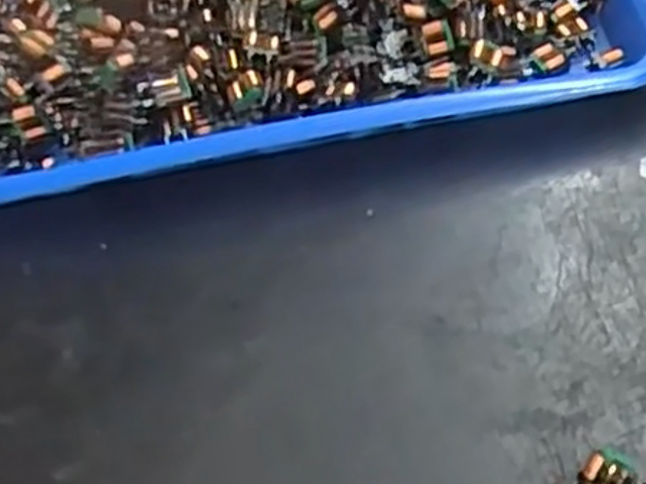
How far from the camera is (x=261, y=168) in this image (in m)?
0.430

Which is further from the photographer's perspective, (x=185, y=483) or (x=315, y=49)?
(x=315, y=49)

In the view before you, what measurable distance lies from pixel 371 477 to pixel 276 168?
5.75 inches

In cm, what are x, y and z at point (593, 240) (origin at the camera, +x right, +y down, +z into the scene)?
(11.0, 0.0, 38.5)

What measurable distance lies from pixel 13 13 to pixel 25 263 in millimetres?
122

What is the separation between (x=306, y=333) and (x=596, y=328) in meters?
0.111

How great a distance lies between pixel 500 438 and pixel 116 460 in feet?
0.450

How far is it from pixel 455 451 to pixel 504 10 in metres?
0.201

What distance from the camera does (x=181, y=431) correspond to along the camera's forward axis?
0.369 metres

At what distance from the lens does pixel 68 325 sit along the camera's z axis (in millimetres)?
400

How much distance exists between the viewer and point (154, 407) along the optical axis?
1.232ft

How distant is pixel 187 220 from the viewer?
421 mm

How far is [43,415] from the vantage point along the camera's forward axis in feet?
1.243

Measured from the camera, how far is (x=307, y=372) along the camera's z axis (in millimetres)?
373

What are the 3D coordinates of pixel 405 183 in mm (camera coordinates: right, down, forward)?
(36, -25, 418)

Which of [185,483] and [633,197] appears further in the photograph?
[633,197]

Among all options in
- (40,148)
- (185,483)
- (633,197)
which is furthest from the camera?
(40,148)

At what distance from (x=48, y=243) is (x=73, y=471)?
102 millimetres

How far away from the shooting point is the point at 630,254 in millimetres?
378

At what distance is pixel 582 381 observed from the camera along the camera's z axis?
35.2cm

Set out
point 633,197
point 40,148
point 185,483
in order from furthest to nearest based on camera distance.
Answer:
1. point 40,148
2. point 633,197
3. point 185,483

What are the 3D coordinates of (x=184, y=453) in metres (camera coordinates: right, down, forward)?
(-0.048, 0.075, 0.365)
